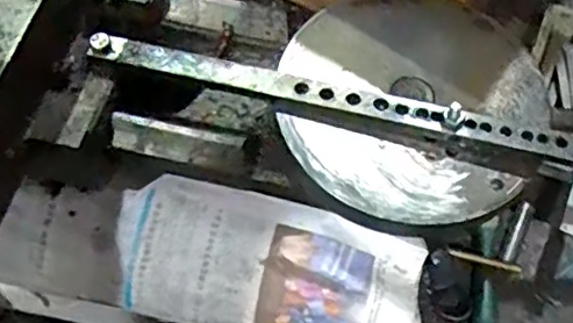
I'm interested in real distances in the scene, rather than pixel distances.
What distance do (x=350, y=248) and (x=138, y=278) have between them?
17.3cm

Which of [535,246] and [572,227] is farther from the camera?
[535,246]

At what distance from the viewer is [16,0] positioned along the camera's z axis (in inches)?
16.60

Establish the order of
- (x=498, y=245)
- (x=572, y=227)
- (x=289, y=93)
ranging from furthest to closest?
(x=498, y=245), (x=572, y=227), (x=289, y=93)

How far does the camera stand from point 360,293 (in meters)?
0.501

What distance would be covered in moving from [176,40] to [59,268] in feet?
0.708

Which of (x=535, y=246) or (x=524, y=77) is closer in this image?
(x=524, y=77)

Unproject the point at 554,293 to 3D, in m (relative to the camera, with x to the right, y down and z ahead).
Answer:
(0.221, 0.108, 0.538)

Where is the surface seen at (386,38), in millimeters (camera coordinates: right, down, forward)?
(79, -96, 518)

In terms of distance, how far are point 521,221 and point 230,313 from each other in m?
0.256

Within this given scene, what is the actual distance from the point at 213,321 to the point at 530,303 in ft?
0.853

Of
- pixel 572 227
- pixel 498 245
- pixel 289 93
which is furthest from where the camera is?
pixel 498 245

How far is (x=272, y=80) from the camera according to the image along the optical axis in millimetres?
447

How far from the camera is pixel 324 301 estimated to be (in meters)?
0.507

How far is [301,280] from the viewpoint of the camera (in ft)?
1.676

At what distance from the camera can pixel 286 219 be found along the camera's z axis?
0.526m

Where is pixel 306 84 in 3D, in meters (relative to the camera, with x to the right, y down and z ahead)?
(0.013, -0.052, 0.445)

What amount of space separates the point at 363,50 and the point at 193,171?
0.149 m

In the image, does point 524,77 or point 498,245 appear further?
point 498,245

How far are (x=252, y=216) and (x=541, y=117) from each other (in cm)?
22.9

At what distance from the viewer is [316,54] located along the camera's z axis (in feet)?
1.559

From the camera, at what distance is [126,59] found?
45.7cm

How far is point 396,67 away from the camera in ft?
1.515
